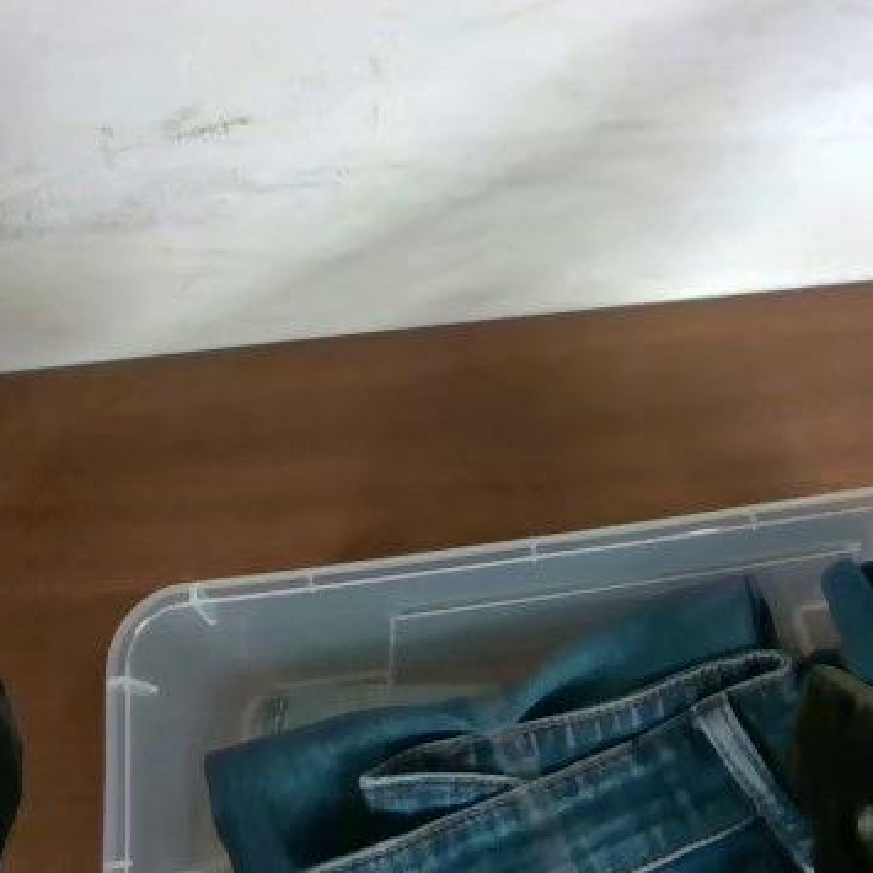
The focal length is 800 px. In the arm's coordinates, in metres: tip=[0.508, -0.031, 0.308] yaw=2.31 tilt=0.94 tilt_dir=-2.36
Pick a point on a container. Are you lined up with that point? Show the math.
Container: pixel (448, 616)
Where the gripper would land if lowered vertically: (438, 805)
Offset right in the picture ≈ 0.005 m
Offset up in the picture ≈ 0.067 m
Picture right, in the arm's axes = (cos(yaw), sin(yaw)) = (cos(2.31), sin(2.31)) = (-0.674, 0.739)
Picture up, in the arm's axes = (-sin(yaw), cos(yaw)) = (-0.739, -0.674)
Move = offset right × picture right + offset up × picture up = 0.005 × (-0.674, 0.739) + 0.067 × (-0.739, -0.674) = (-0.053, -0.041) m
Goal = tip + move = (0.508, -0.031) + (-0.053, -0.041) = (0.455, -0.072) m
Length of the move = √((-0.053)² + (-0.041)²) = 0.067 m
Lined up (within 0.02 m)? 0.067 ≥ 0.02, so no
